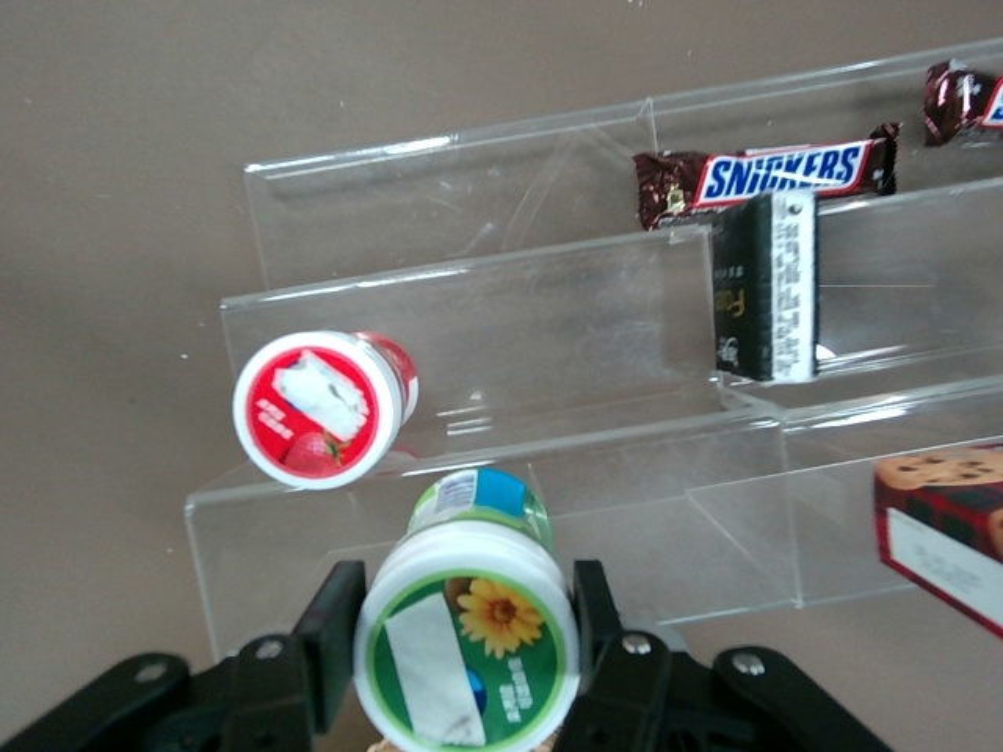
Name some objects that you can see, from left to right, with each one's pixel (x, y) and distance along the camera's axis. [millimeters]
1. clear acrylic display rack: [555, 508], 237 mm
2. Snickers chocolate bar: [674, 187], 329 mm
3. red cookie box: [939, 513], 192 mm
4. Snickers chocolate bar: [959, 101], 330 mm

